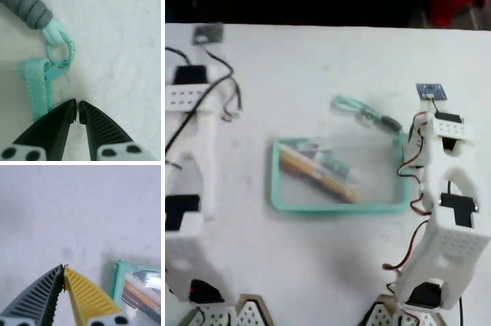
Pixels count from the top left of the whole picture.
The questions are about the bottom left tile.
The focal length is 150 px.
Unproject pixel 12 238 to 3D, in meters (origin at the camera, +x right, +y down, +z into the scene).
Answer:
(-0.088, -0.008, 0.194)

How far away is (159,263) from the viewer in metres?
0.210

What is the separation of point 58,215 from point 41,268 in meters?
0.074

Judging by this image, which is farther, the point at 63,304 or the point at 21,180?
the point at 63,304

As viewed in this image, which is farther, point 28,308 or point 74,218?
point 74,218

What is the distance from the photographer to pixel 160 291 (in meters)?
0.217

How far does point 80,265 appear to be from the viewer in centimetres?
20.5

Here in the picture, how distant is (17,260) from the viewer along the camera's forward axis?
20.0 cm

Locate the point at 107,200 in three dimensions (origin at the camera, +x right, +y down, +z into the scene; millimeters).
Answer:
(33, -55, 190)

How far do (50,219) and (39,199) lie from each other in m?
0.027

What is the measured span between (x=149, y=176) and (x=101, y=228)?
0.275 ft

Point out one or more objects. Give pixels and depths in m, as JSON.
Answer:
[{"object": "pouch", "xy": [117, 278], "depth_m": 0.197}]

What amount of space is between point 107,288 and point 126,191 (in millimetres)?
129

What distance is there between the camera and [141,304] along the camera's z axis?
0.218 meters

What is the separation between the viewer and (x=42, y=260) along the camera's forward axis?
0.660 ft

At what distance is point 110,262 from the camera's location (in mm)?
206

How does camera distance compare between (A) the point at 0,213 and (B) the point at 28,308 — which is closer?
(B) the point at 28,308

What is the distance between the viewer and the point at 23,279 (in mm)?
205
